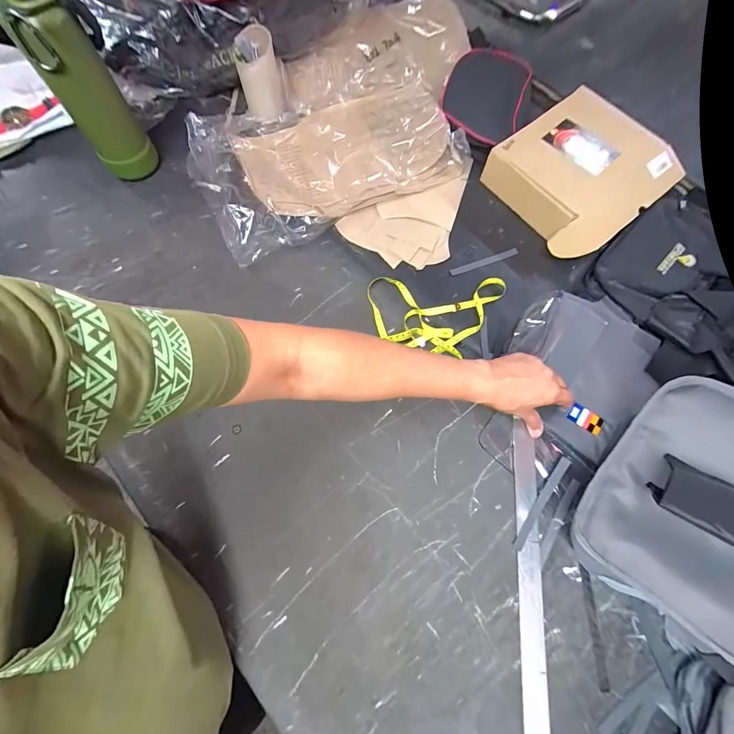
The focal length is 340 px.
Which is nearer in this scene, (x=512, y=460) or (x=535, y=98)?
(x=512, y=460)

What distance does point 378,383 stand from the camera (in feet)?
1.204

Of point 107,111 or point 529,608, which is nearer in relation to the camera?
point 529,608

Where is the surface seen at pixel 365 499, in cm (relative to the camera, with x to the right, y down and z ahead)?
(-0.2, 18.8, 48.4)

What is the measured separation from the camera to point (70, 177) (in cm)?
68.4

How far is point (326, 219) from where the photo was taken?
644mm

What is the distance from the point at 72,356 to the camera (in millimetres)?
194

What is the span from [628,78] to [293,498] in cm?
120.4

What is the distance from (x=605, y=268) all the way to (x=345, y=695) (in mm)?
747

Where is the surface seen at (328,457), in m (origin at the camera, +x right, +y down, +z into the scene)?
(-0.056, 0.132, 0.500)

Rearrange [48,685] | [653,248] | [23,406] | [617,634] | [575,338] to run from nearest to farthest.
1. [23,406]
2. [48,685]
3. [617,634]
4. [575,338]
5. [653,248]

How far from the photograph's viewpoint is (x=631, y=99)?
0.808 metres

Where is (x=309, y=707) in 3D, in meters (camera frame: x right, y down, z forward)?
(-0.068, 0.402, 0.402)

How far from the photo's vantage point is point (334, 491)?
19.16 inches

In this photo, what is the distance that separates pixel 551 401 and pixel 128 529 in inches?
18.84

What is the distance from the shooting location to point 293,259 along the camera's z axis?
1.955 ft

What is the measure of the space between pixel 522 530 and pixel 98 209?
93.3 centimetres

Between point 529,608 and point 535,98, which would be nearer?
point 529,608

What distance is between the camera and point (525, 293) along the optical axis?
629 millimetres

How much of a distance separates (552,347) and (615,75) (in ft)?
2.554

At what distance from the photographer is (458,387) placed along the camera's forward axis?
1.334 feet

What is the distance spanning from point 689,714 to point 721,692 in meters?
0.051

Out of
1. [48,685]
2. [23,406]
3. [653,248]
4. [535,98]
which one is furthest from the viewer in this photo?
[535,98]
